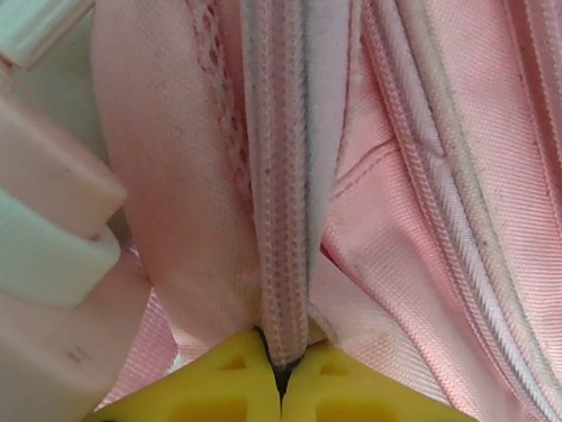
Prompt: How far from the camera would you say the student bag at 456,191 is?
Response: ~11.4 cm

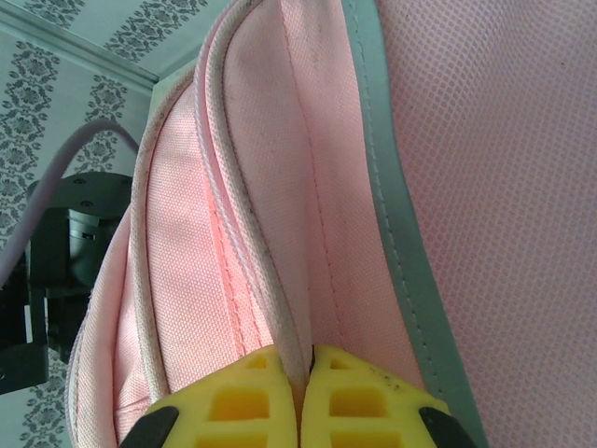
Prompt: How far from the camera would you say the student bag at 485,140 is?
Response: ~11.2 cm

